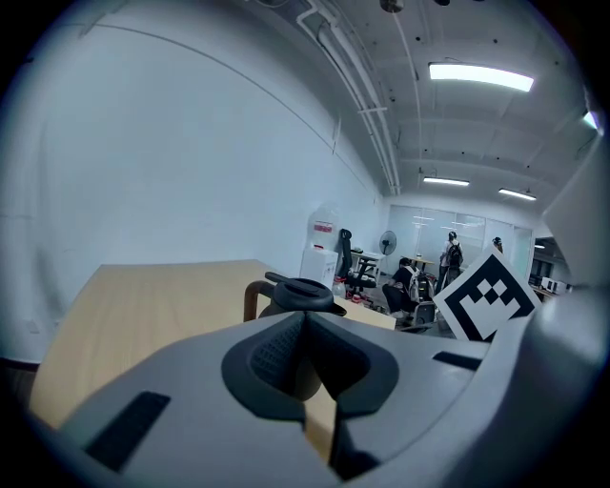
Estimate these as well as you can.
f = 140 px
1. Can you tell how far pixel (391, 214) is from the camera (m)? Leave out the unit.
5.11
2. Pick the farther one: pixel (261, 224) or pixel (277, 250).
pixel (277, 250)
3. What's the difference between how far pixel (374, 169) is and how far pixel (196, 237) is from the camera (m)? Leave out the unit.
2.92
4. How much distance separates the camera from pixel (355, 214) (m)? Leave out the unit.
2.96
